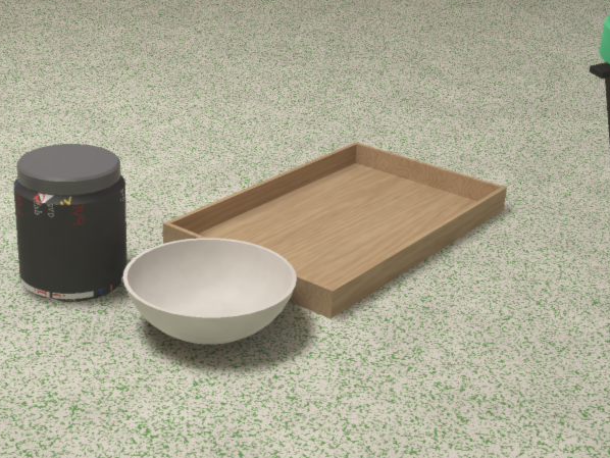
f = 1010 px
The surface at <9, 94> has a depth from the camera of 133 cm.
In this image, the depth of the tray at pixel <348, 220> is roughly 101 cm.
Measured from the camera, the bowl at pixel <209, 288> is 85 cm away.
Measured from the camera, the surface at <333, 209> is 103 cm away.
